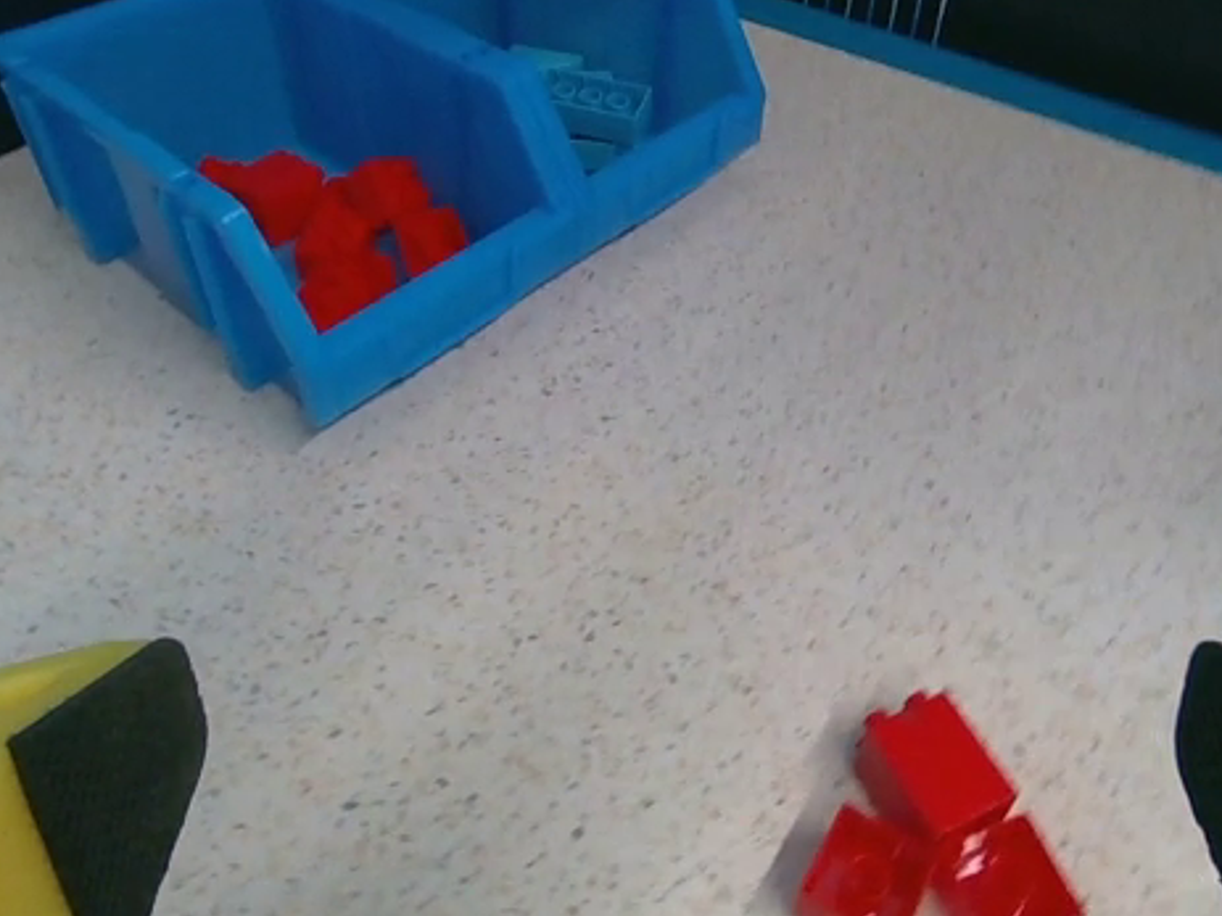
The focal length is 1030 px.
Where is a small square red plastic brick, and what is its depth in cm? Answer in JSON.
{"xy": [861, 893], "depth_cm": 29.6}
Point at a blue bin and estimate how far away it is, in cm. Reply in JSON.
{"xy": [349, 46], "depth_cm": 52.9}
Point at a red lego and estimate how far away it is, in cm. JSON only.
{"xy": [1001, 890], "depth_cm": 29.7}
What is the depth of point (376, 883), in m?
0.313
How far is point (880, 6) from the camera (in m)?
0.782
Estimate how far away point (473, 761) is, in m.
0.343
